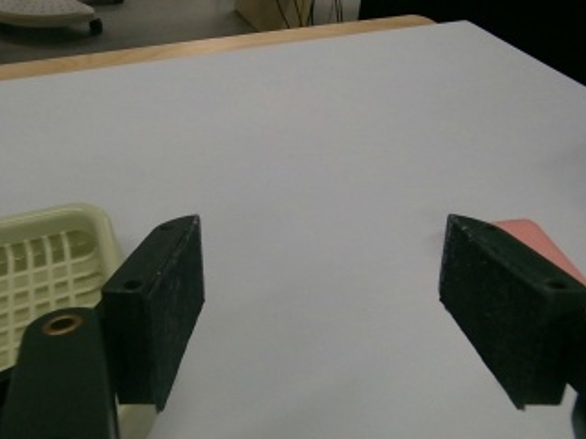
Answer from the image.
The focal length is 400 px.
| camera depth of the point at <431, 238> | 27 centimetres |
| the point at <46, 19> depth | 151 centimetres |
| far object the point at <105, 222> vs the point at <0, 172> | The point at <0, 172> |
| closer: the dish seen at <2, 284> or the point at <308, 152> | The dish seen at <2, 284> |
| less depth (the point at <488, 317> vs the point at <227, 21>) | The point at <488, 317> |
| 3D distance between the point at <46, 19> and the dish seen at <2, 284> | 175 centimetres |
